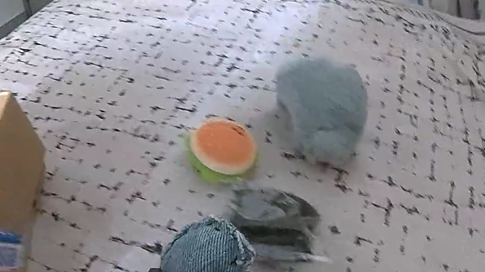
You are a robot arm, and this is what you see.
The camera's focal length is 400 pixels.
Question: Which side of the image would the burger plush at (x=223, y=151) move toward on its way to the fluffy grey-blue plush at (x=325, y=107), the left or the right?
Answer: Right.

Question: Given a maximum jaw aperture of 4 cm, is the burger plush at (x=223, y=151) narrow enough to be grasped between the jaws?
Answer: No.

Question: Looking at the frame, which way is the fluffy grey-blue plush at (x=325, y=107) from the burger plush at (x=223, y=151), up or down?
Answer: Up.

